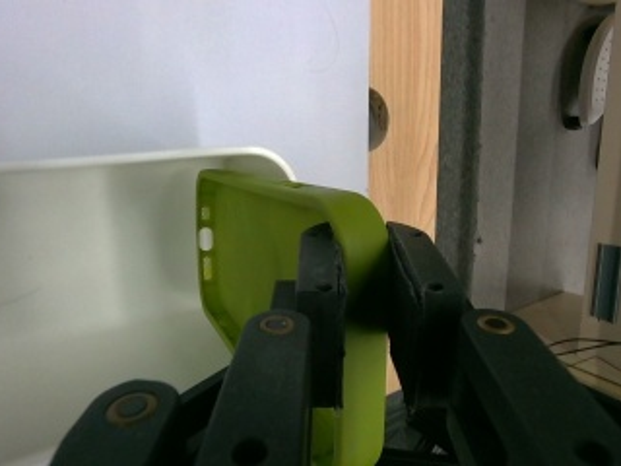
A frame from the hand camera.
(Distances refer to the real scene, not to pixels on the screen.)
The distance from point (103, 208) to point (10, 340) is 7.6 centimeters.
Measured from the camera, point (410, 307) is 7.8 centimeters away.
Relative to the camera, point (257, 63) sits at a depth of 25.3 centimeters.
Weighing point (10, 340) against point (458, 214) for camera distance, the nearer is point (10, 340).
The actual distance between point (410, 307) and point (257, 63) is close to 21.6 centimeters.
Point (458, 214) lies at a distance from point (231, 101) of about 121.1 centimeters.
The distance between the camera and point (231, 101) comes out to 24.8 centimeters.
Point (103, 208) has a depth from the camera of 22.0 centimeters.
